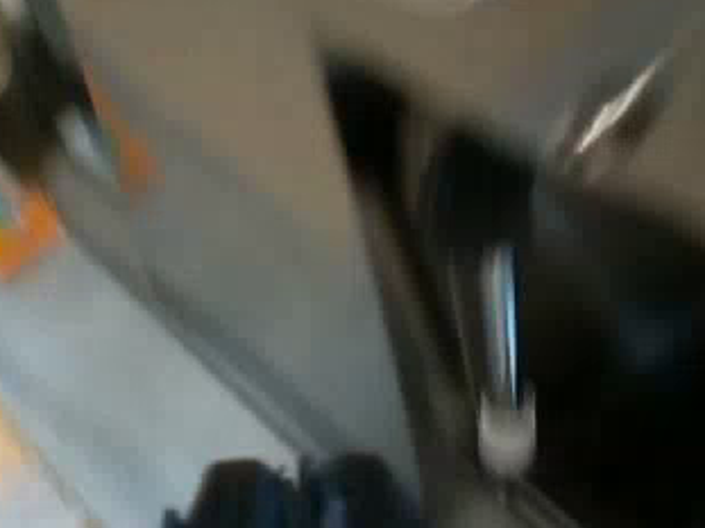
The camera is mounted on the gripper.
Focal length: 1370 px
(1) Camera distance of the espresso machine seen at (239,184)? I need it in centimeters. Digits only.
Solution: 30.2
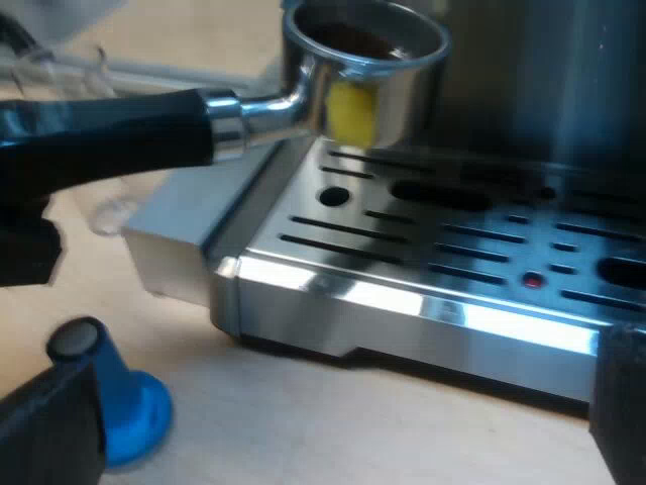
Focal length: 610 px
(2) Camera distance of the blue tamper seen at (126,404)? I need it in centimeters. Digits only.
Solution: 28.6
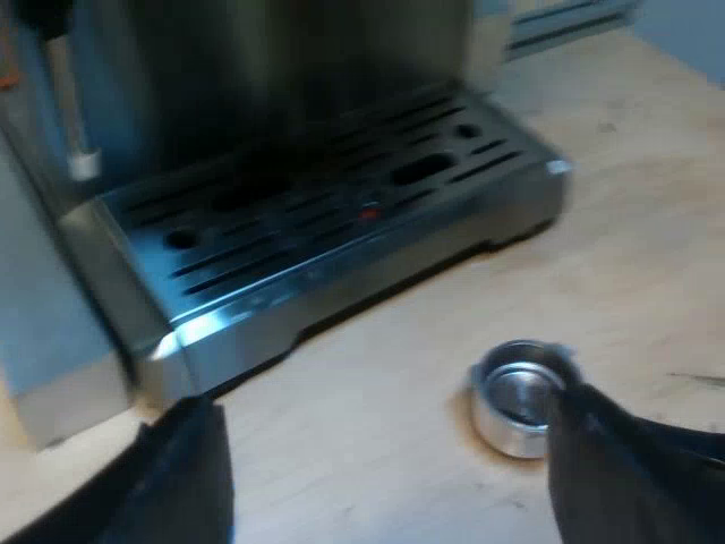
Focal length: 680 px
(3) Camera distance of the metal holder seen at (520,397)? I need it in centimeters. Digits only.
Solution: 38.9
